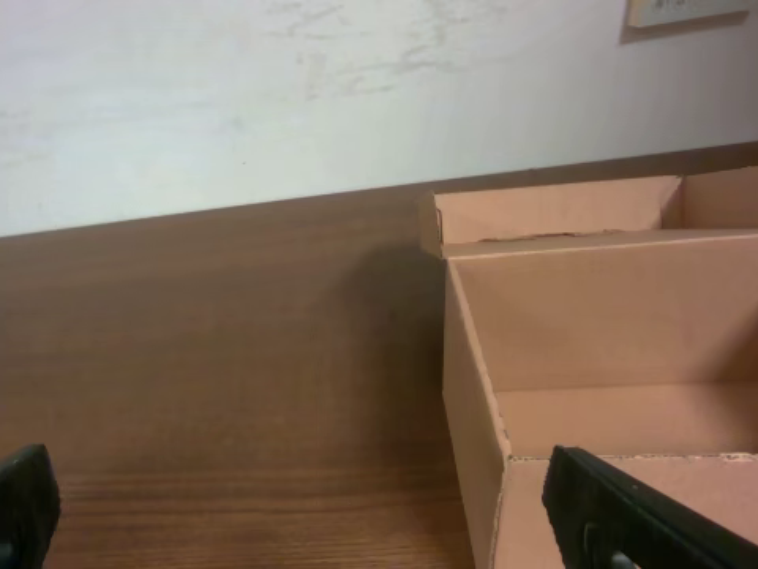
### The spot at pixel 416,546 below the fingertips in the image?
yes

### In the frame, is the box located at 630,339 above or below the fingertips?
above

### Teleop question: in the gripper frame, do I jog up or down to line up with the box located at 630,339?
down

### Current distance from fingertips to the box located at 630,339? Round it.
0.28 m

